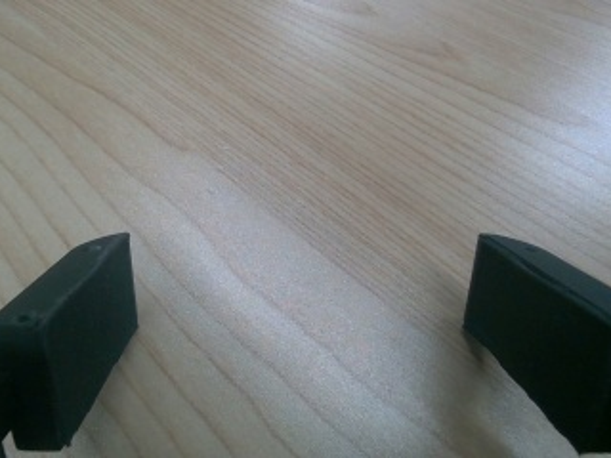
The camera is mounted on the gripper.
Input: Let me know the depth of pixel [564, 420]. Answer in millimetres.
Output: About 70 millimetres from the camera.
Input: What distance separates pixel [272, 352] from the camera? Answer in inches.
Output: Roughly 3.8 inches from the viewpoint.
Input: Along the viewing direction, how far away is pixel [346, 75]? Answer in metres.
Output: It's about 0.144 metres away.
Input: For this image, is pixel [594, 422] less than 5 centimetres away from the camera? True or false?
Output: false
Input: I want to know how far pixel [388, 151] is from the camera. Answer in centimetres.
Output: Estimated at 12.9 centimetres.
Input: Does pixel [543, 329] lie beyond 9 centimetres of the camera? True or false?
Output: false
